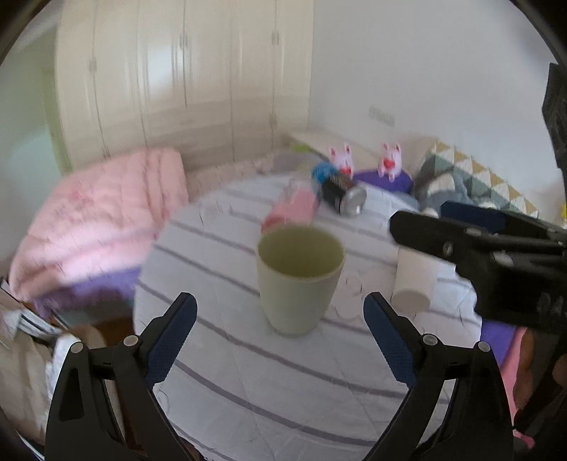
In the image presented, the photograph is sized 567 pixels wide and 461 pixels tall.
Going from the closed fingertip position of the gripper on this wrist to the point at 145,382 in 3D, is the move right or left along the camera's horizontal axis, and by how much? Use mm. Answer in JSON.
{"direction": "left", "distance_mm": 41}

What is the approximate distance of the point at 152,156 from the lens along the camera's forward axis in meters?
1.185

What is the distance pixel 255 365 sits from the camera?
19.6 cm

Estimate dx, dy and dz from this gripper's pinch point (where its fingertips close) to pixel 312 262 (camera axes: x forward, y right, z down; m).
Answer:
(0.094, 0.036, -0.005)

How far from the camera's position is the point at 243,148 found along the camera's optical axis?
1.972 metres

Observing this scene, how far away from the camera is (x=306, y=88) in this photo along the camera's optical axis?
1824 millimetres

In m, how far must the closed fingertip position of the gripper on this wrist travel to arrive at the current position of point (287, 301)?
0.055

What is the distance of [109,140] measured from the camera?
1.332 metres

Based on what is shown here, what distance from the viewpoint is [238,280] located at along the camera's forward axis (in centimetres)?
28.3

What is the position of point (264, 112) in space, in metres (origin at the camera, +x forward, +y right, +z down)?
(1.838, -0.130, -1.143)

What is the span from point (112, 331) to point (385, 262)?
4.005ft

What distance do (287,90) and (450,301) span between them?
2136 mm

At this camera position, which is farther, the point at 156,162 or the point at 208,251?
the point at 156,162

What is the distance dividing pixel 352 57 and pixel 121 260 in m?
1.963

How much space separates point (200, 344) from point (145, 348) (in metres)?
0.171

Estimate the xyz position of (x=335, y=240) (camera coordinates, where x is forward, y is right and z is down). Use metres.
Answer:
(0.202, 0.054, 0.006)

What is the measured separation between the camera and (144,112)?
1362 mm

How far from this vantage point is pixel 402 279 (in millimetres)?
239

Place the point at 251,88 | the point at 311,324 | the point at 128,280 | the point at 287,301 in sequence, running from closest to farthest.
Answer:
the point at 287,301 < the point at 311,324 < the point at 128,280 < the point at 251,88

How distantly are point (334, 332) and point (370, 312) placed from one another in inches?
5.85

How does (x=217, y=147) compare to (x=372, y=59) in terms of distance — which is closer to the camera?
(x=372, y=59)

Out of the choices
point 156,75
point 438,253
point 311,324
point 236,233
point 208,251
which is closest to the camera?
point 438,253

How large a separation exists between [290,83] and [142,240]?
6.273 ft

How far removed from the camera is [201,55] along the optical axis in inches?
50.23

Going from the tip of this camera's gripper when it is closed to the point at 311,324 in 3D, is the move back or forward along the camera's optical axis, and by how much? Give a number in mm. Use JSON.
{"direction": "forward", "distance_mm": 84}

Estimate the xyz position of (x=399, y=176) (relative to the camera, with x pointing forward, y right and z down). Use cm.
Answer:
(90.4, 57.4, -27.3)

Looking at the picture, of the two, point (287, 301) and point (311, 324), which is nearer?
point (287, 301)
